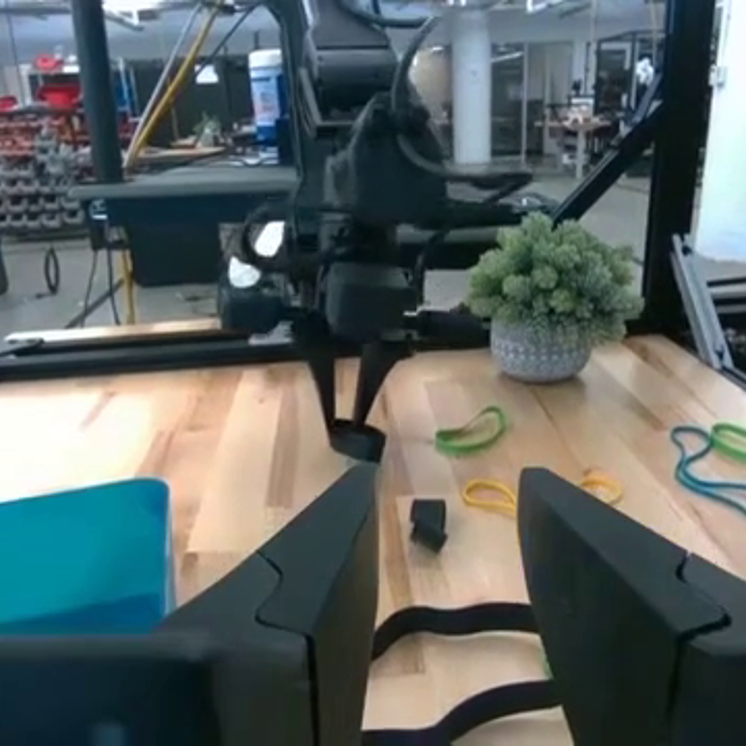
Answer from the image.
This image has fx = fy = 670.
From the wrist camera view, is the blue bin at (40, 566) on the gripper's left side?

yes

How far must the end effector move forward until its tips are level with the blue bin at (40, 566)?

19.9 centimeters

